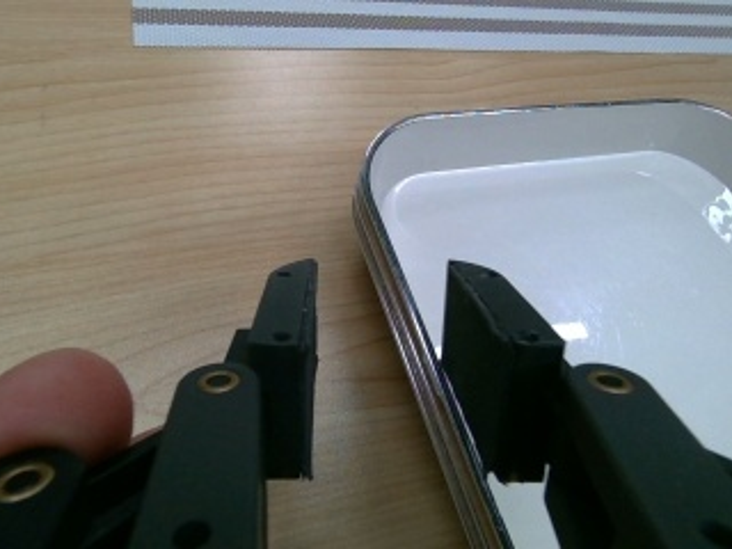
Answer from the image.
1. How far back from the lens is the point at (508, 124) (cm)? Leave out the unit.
16.5
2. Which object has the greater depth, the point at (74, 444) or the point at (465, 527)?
point at (465, 527)
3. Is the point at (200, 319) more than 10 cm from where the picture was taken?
yes
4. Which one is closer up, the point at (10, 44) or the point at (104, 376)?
point at (104, 376)
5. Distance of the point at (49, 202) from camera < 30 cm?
yes
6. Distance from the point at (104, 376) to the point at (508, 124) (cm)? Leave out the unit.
14.4
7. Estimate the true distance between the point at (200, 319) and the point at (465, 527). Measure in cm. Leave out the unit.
8.2
